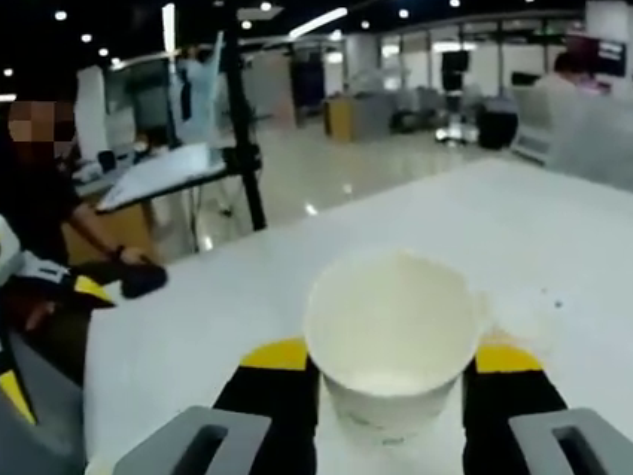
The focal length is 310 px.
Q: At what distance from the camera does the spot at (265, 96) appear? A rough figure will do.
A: 596 centimetres
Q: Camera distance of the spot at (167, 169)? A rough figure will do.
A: 64 centimetres
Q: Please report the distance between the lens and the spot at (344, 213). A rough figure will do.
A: 68 centimetres
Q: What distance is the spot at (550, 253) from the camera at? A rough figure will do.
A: 41 centimetres
